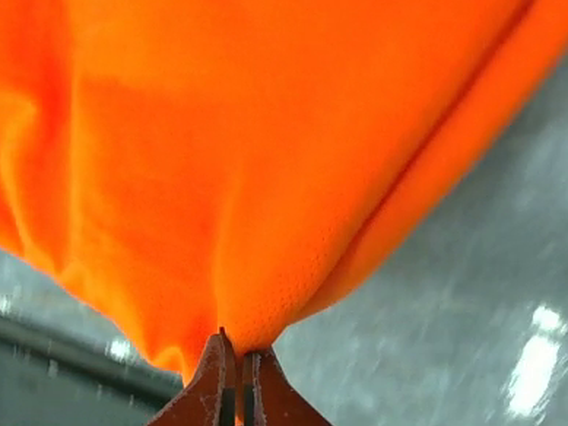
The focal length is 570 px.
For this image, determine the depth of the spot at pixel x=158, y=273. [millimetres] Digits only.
179
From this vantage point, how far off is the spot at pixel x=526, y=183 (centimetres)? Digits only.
17.9
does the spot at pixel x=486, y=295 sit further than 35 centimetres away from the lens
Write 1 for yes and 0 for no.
0
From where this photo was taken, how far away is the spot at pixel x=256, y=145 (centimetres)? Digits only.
17.3
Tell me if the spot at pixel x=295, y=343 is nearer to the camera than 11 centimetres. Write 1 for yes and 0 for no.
0
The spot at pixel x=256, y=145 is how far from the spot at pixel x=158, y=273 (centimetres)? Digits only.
5.1
